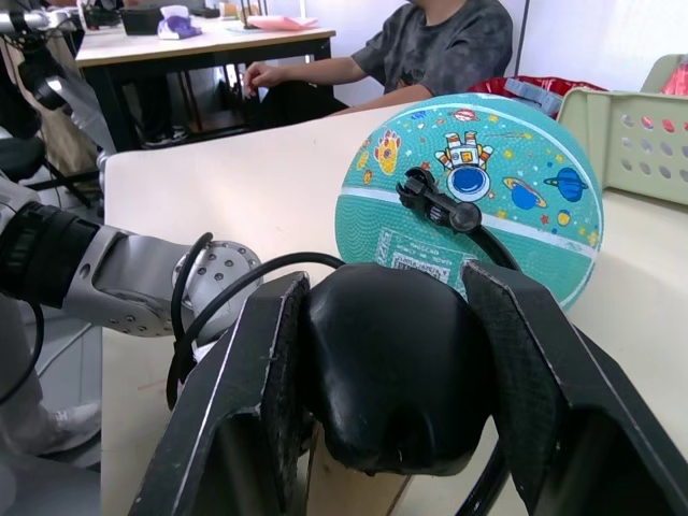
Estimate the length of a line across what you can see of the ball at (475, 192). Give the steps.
True size ~ 14.9 cm
Opposite edges: (354, 160), (603, 227)
Size in pixels = sqrt((603 - 354)**2 + (227 - 160)**2) = 258 px
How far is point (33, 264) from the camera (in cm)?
23.6
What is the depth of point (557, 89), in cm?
74.5
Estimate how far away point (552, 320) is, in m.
0.066
